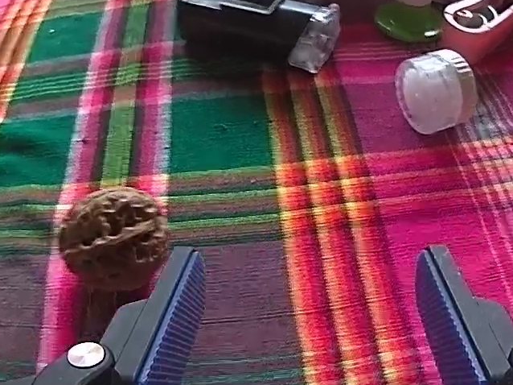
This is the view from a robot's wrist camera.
**Starting above the black flashlight located at (257, 23), does the gripper need to move left in the image to reach the white round jar located at (434, 92)?**
no

**To increase the gap between the white round jar located at (434, 92) and the black flashlight located at (257, 23) by moving only the white round jar located at (434, 92), do I sweep it right or left in the image?**
right

